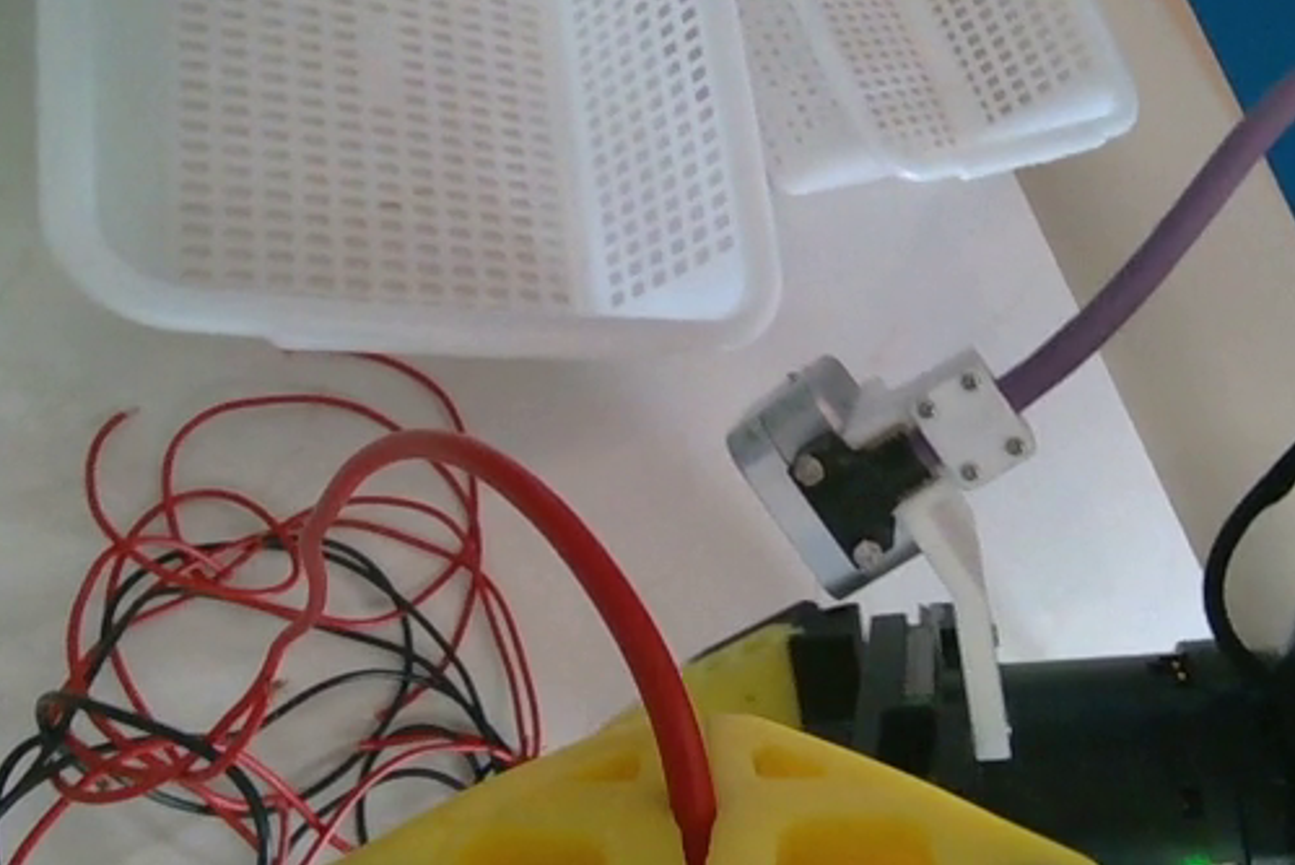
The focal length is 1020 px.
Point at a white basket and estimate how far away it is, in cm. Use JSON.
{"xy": [398, 81], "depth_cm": 47.2}
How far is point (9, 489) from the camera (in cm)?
35.2
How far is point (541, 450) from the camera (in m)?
0.462
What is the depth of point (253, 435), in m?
0.400
